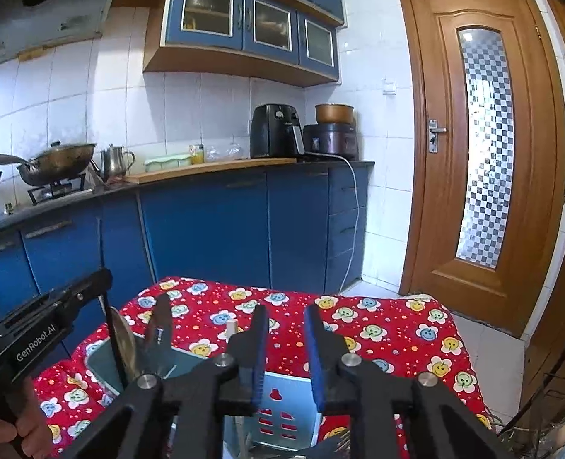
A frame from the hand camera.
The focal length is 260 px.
[request] Which one is closer to the lens, the holder at [97, 358] or the spot at pixel [438, 208], in this image? Answer in JSON.
[reply] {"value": "holder at [97, 358]"}
[request] Tell me how far into the scene the spot at pixel [282, 81] sits, measured from the camera. Measure in inches. Answer in JSON.
[reply] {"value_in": 56.5}
[request] Between the dark fork at [316, 448] and the pale blue caddy at [283, 407], which is at greater depth? Answer in JSON.
[reply] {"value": "pale blue caddy"}
[request] The holder at [97, 358] is how far from the dark fork at [316, 448], in inches? Answer in JSON.
[reply] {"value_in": 7.7}
